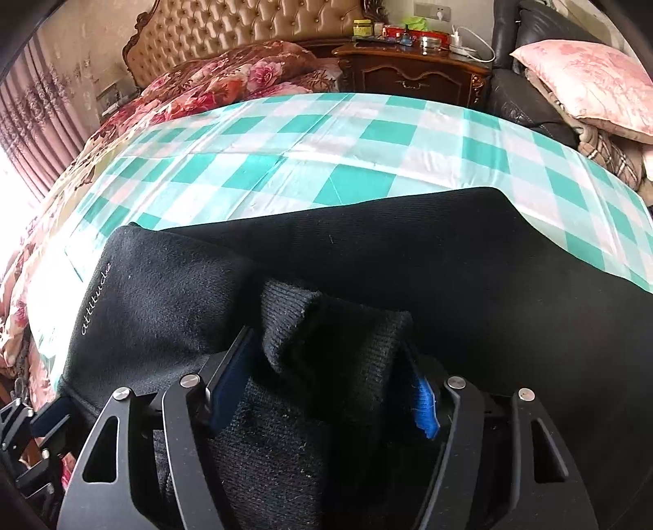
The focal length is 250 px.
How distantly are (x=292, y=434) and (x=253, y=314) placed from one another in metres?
0.057

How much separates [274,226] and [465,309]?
0.426 feet

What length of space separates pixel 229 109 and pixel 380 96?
11.74 inches

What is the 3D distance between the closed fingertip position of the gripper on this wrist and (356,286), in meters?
0.033

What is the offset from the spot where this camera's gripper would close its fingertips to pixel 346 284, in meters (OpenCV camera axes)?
(0.009, -0.028, 0.014)

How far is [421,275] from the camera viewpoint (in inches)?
5.42

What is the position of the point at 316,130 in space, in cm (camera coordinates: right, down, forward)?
(-1.6, -17.6, 28.3)

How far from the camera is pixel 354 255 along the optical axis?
5.95 inches

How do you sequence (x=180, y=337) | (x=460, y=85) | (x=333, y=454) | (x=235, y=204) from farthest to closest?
(x=460, y=85) > (x=235, y=204) > (x=180, y=337) > (x=333, y=454)

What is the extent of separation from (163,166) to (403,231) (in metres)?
0.393

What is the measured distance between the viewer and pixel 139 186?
1.020 feet

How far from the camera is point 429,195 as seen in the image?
0.496 ft

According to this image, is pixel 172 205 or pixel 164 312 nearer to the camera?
pixel 164 312

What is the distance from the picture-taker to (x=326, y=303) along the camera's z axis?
107 mm

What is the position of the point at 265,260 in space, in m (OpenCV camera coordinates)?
(-0.041, -0.006, 0.156)

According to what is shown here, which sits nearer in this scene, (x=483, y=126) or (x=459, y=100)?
(x=483, y=126)

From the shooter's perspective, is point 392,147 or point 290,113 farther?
point 290,113

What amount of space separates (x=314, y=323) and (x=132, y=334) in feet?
0.416

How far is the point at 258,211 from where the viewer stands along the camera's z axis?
0.712 ft

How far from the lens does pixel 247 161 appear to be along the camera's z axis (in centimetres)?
26.9

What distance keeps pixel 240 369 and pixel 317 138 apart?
267 mm

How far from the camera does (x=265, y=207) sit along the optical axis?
0.714 feet

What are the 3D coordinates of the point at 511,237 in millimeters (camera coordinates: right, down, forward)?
(116, -21, 130)

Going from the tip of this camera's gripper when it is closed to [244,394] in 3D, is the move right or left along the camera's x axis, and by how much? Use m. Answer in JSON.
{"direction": "left", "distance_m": 0.037}

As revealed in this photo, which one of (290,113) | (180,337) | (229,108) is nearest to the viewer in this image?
(180,337)

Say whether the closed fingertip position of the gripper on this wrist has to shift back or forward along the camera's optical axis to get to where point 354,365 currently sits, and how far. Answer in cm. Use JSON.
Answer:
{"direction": "back", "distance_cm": 3.3}

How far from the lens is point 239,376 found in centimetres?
8.8
